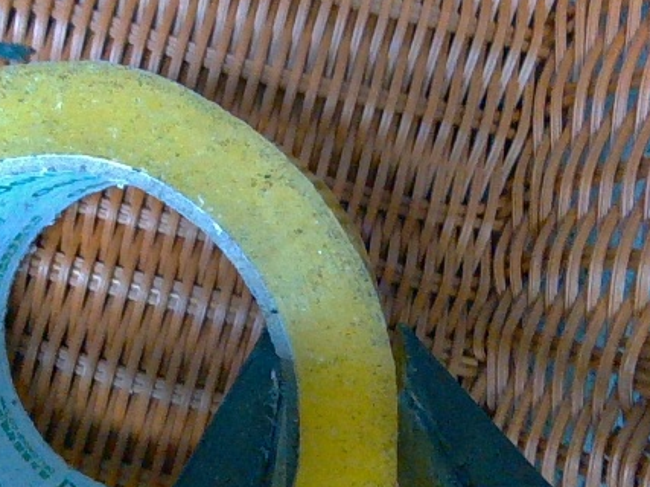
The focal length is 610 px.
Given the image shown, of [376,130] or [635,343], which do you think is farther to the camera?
[376,130]

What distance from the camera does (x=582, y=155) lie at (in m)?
0.155

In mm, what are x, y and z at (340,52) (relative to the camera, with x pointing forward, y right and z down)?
(161, 4, -51)

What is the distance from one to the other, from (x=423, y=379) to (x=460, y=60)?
0.107m

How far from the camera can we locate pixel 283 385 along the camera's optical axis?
9.1 centimetres

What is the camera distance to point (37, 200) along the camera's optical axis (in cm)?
12.2

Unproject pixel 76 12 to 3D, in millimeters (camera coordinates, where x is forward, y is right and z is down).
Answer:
(153, -66, -62)

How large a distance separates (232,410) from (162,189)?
0.036m

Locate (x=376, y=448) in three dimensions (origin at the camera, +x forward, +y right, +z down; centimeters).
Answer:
(9.1, 0.7, 3.0)

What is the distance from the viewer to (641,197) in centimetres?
14.1

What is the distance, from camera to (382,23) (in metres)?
0.162

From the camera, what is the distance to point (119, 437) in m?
0.154

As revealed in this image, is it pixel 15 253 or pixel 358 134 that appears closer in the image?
pixel 15 253

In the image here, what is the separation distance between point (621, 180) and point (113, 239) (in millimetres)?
125

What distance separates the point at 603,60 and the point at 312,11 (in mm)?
75

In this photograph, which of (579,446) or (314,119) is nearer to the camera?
(579,446)

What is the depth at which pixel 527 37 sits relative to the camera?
0.553 feet

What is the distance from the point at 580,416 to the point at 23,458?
0.416 feet

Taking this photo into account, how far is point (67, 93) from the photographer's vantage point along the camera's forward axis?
0.090m

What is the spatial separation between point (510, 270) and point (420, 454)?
9.3 centimetres

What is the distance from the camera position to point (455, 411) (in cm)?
8.1
